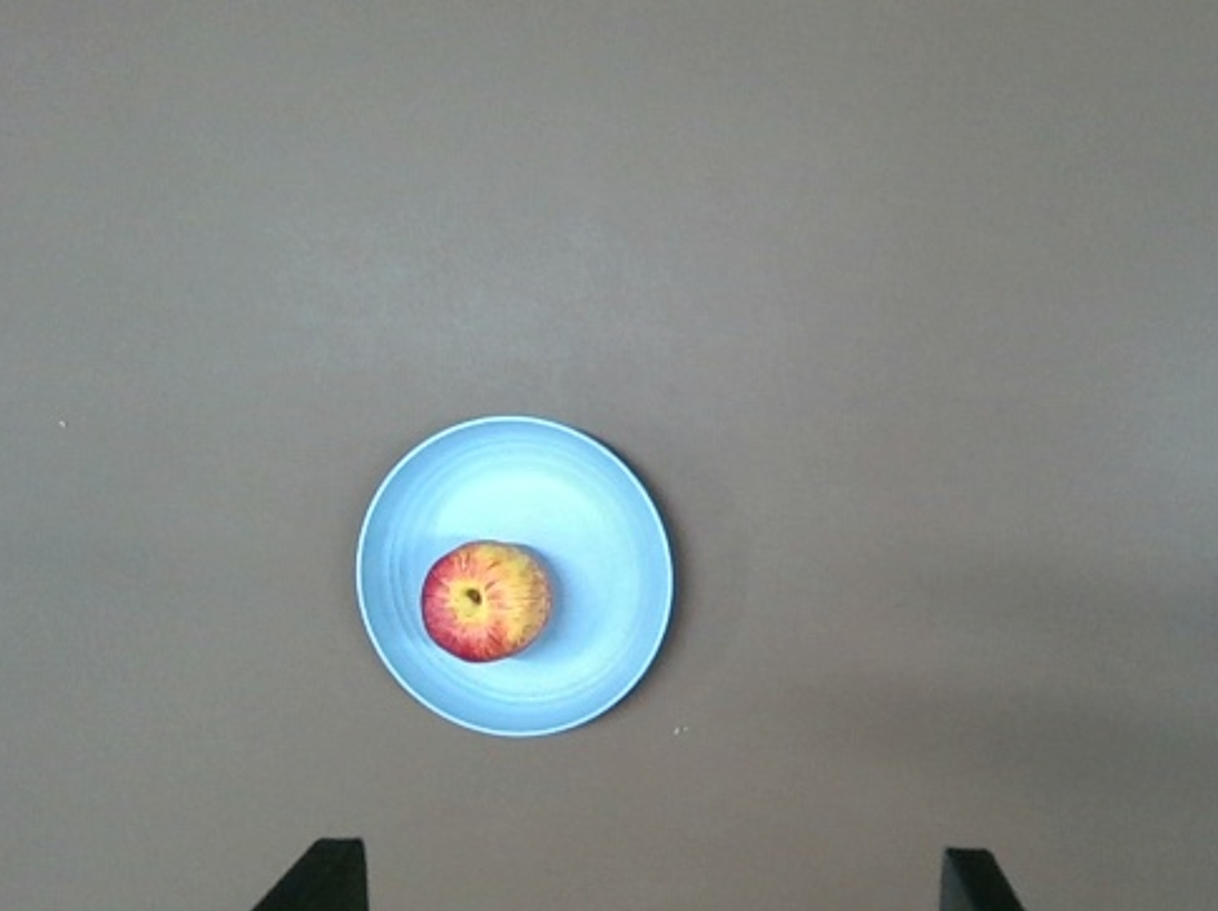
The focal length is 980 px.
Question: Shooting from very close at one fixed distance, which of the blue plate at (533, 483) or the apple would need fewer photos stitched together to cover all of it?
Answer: The apple.

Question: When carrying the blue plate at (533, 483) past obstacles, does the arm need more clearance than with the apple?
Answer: Yes.

